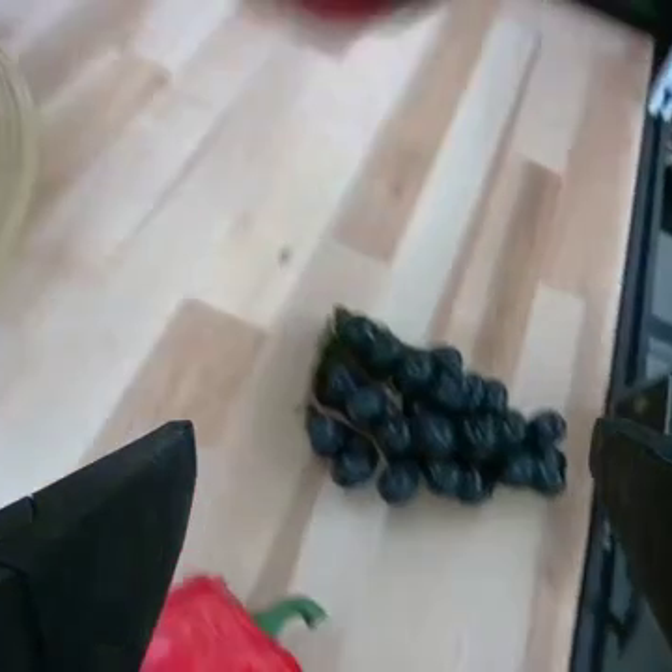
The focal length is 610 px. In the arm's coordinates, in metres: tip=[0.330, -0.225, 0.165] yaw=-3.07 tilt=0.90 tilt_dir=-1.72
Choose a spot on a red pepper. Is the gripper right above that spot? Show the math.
Red pepper: pixel (210, 637)
Going straight down, the gripper lands at: (256, 583)
Offset right in the image ~ -0.022 m
Offset up in the image ~ -0.025 m
Image right, in the arm's axes = (cos(yaw), sin(yaw)) = (cos(-3.07), sin(-3.07)) = (-0.997, -0.072)
Image up, in the arm's axes = (-sin(yaw), cos(yaw)) = (0.072, -0.997)
Move = offset right * image right + offset up * image up = -0.022 * (-0.997, -0.072) + (-0.025) * (0.072, -0.997) = (0.020, 0.027) m
Target = tip + move = (0.330, -0.225) + (0.020, 0.027) = (0.350, -0.198) m
Length of the move = sqrt(0.020**2 + 0.027**2) = 0.034 m
Lined up (within 0.02 m)? 0.034 >= 0.02, so no
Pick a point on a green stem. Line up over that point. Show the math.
Green stem: pixel (271, 618)
Going straight down, the gripper lands at: (256, 583)
Offset right in the image ~ 0.001 m
Offset up in the image ~ -0.017 m
Image right, in the arm's axes = (cos(yaw), sin(yaw)) = (cos(-3.07), sin(-3.07)) = (-0.997, -0.072)
Image up, in the arm's axes = (-sin(yaw), cos(yaw)) = (0.072, -0.997)
Move = offset right * image right + offset up * image up = 0.001 * (-0.997, -0.072) + (-0.017) * (0.072, -0.997) = (-0.002, 0.017) m
Target = tip + move = (0.330, -0.225) + (-0.002, 0.017) = (0.328, -0.208) m
Length of the move = sqrt((-0.002)**2 + 0.017**2) = 0.017 m
Lined up before the move (within 0.02 m)? 0.017 < 0.02, so yes
